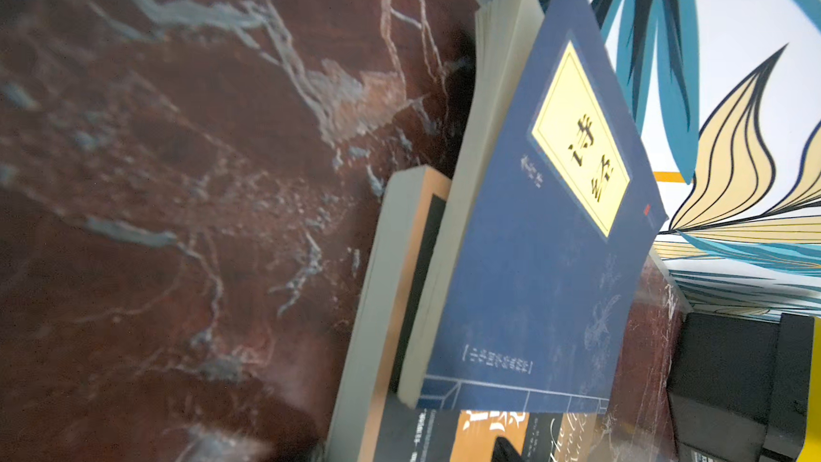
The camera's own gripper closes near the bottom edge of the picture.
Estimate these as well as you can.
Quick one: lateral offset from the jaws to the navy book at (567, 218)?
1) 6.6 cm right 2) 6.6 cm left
1
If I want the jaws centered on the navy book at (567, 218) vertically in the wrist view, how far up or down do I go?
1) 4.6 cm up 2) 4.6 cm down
1
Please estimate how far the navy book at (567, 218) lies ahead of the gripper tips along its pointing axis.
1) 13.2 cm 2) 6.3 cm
2
